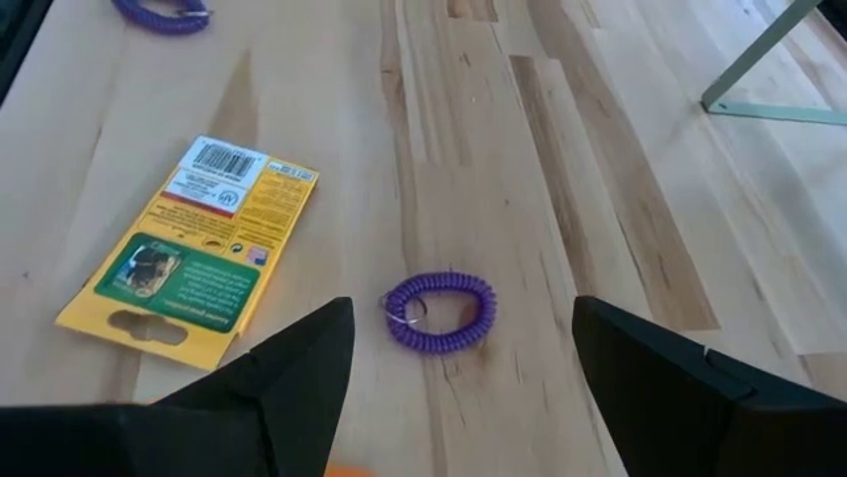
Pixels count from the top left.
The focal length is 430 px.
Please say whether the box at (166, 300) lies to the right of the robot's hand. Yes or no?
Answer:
no
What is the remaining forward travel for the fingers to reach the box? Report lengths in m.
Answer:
Still 0.072 meters.
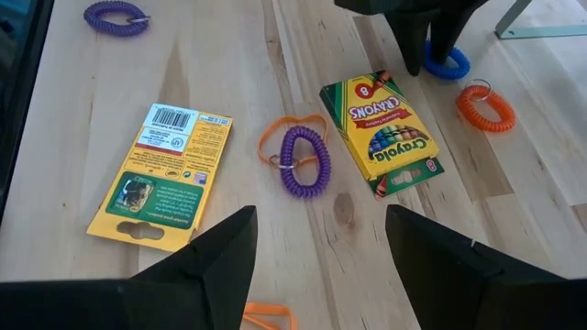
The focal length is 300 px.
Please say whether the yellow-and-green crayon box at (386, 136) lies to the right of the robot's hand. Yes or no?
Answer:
yes
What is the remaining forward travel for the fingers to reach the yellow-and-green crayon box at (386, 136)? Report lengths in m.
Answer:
Still 0.154 meters.
